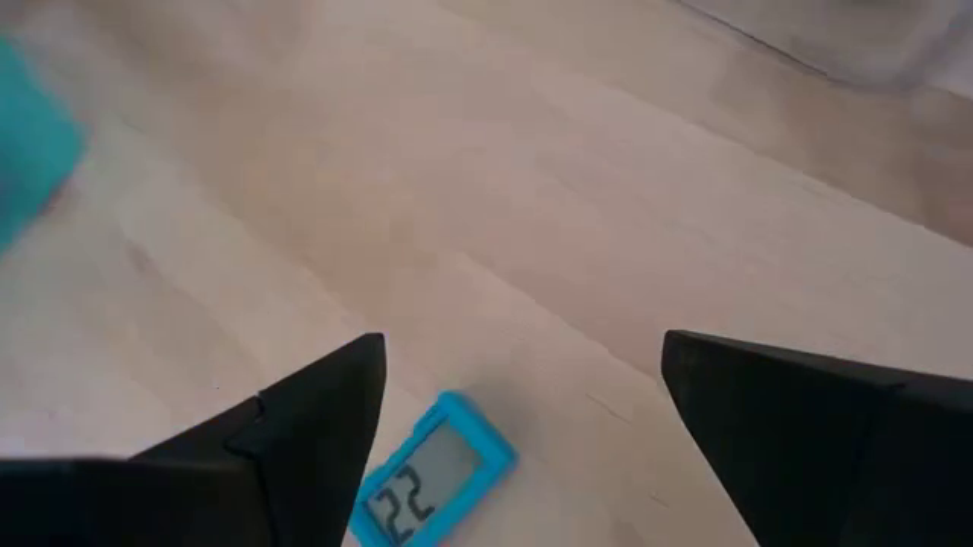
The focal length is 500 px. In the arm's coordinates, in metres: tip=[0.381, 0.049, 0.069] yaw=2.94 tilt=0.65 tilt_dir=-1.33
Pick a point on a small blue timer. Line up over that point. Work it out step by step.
Small blue timer: pixel (427, 486)
Going straight down, the gripper lands at: (581, 366)
Offset right in the image ≈ -0.055 m
Offset up in the image ≈ -0.044 m
Image right, in the arm's axes = (cos(yaw), sin(yaw)) = (cos(2.94), sin(2.94)) = (-0.980, 0.200)
Image up, in the arm's axes = (-sin(yaw), cos(yaw)) = (-0.200, -0.980)
Move = offset right * image right + offset up * image up = -0.055 * (-0.980, 0.200) + (-0.044) * (-0.200, -0.980) = (0.063, 0.032) m
Target = tip + move = (0.381, 0.049) + (0.063, 0.032) = (0.444, 0.081) m
Length of the move = sqrt(0.063^2 + 0.032^2) = 0.071 m
Lined up before the move (within 0.02 m)? 0.071 >= 0.02, so no
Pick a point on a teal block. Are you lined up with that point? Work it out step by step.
Teal block: pixel (23, 139)
Going straight down, the gripper lands at: (581, 366)
Offset right in the image ≈ -0.283 m
Offset up in the image ≈ 0.120 m
Image right, in the arm's axes = (cos(yaw), sin(yaw)) = (cos(2.94), sin(2.94)) = (-0.980, 0.200)
Image up, in the arm's axes = (-sin(yaw), cos(yaw)) = (-0.200, -0.980)
Move = offset right * image right + offset up * image up = -0.283 * (-0.980, 0.200) + 0.120 * (-0.200, -0.980) = (0.253, -0.174) m
Target = tip + move = (0.381, 0.049) + (0.253, -0.174) = (0.634, -0.125) m
Length of the move = sqrt(0.253^2 + (-0.174)^2) = 0.307 m
Lined up (within 0.02 m)? 0.307 >= 0.02, so no
